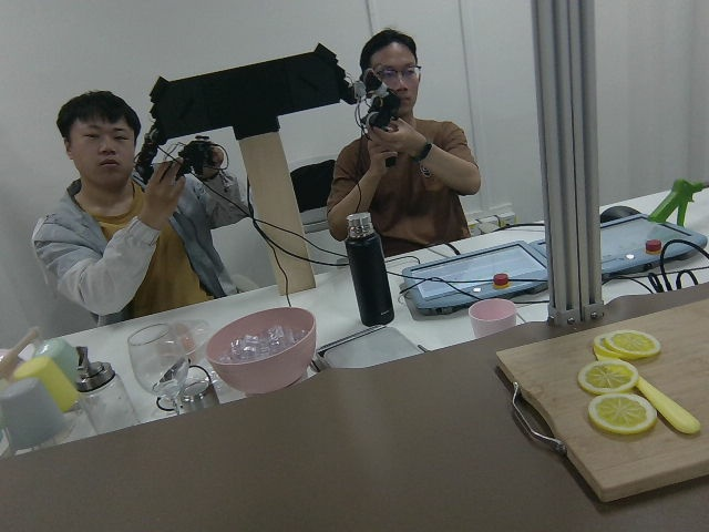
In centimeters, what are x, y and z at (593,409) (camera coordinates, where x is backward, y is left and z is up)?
(-50.8, -23.5, -13.9)

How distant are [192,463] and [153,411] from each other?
312mm

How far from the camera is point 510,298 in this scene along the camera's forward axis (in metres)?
1.03

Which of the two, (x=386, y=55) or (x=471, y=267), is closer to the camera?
(x=471, y=267)

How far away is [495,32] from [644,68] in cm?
77.3

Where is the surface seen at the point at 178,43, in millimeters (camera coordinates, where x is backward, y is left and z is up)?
(-2256, 772, 988)

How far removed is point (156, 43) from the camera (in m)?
2.24

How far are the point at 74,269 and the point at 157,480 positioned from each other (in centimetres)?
83.4

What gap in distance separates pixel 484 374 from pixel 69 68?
2.31 m

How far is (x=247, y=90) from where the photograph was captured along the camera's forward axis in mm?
1132

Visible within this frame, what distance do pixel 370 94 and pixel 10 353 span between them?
3.036ft

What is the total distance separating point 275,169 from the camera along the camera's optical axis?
119.6 centimetres

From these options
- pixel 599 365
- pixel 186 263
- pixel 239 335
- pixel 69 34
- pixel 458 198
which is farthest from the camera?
pixel 69 34

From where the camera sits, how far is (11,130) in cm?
223.2

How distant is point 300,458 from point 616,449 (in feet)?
1.04

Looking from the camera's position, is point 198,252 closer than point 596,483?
No

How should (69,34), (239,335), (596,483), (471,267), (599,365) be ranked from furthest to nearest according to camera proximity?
1. (69,34)
2. (471,267)
3. (239,335)
4. (599,365)
5. (596,483)

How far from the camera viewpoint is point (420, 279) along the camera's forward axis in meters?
1.13

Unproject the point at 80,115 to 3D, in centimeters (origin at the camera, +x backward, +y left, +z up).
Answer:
(-124.6, 66.6, 37.1)

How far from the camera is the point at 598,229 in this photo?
659 millimetres

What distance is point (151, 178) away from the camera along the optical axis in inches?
45.77

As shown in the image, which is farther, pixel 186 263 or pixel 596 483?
pixel 186 263

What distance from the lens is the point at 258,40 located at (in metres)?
2.31
